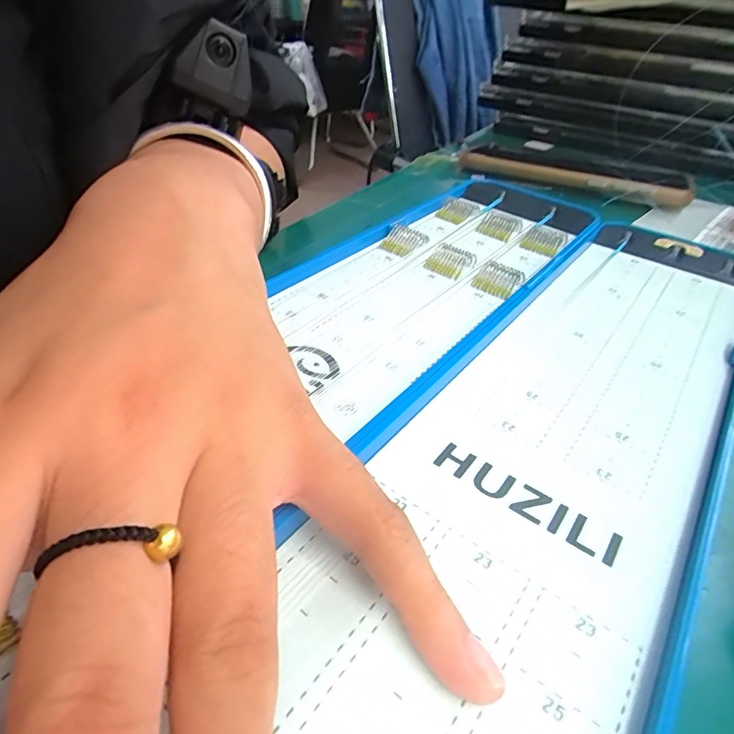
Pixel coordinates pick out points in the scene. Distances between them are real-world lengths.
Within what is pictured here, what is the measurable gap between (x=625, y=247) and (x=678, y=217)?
0.105m

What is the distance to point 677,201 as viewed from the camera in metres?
0.340

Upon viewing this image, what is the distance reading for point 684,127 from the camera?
46.1 centimetres

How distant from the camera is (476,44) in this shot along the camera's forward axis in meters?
0.802

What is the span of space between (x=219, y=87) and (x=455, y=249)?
0.132 meters

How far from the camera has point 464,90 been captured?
798 millimetres

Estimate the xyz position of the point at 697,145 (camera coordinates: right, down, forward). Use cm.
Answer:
(31.1, -20.8, 46.2)

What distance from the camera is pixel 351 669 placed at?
101 millimetres

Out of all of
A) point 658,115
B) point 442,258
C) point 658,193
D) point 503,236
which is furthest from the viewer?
point 658,115

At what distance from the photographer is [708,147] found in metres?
0.450

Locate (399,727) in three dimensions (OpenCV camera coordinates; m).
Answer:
(0.006, 0.068, 0.093)

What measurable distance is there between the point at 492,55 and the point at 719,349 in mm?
808

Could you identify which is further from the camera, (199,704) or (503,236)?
(503,236)

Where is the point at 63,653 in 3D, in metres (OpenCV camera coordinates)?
(-0.039, 0.037, 0.064)

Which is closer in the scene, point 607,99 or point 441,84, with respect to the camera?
point 607,99

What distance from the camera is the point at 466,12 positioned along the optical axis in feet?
2.532

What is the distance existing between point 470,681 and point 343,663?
0.026 metres

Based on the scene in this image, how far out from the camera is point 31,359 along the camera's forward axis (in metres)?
0.097

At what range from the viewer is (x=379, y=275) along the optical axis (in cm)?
24.0

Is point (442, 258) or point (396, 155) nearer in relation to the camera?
point (442, 258)

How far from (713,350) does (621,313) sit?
0.044 metres

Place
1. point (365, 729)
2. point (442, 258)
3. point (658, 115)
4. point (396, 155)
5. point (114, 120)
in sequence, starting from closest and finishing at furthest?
point (365, 729)
point (114, 120)
point (442, 258)
point (658, 115)
point (396, 155)

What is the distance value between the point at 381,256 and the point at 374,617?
18.0cm
